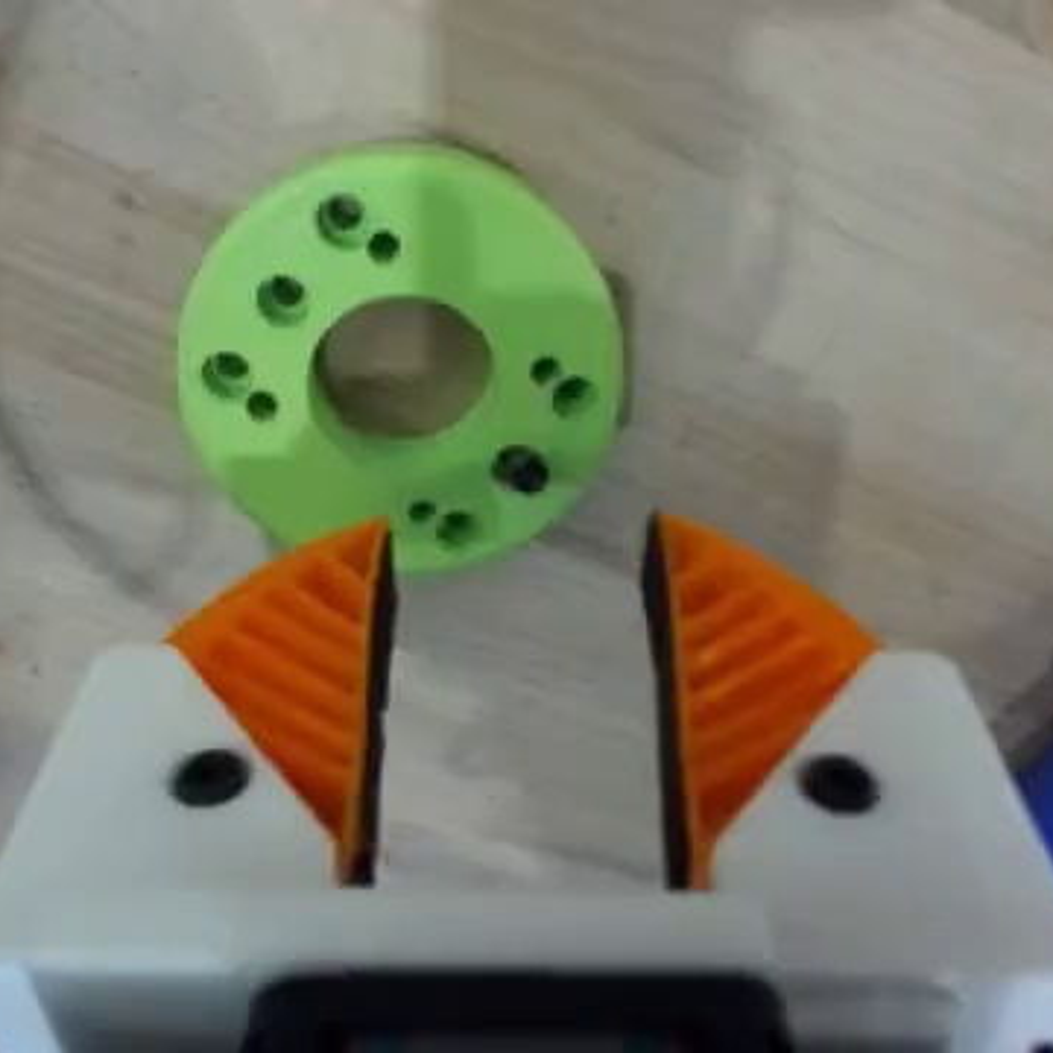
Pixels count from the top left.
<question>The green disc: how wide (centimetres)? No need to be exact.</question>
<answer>It's about 9cm across.</answer>
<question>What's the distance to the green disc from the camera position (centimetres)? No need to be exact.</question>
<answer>Looks like 20cm.</answer>
